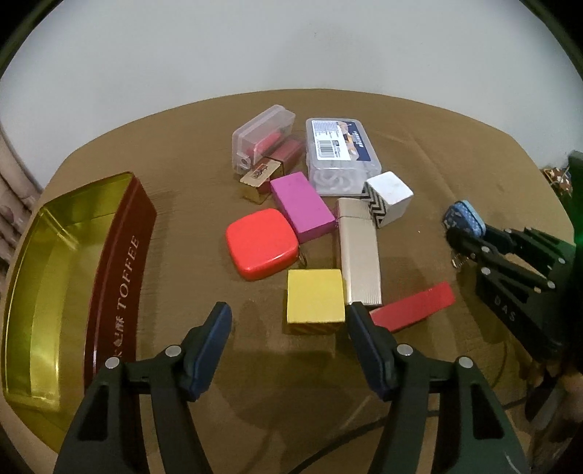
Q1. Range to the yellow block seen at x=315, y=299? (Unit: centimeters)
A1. 12.6 centimetres

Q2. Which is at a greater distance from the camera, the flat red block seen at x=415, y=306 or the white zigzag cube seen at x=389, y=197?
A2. The white zigzag cube

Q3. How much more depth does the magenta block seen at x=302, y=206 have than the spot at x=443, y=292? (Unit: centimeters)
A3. 5.9 centimetres

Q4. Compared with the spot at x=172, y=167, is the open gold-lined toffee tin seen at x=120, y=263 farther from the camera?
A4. Nope

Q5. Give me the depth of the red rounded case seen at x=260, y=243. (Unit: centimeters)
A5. 16.7 centimetres

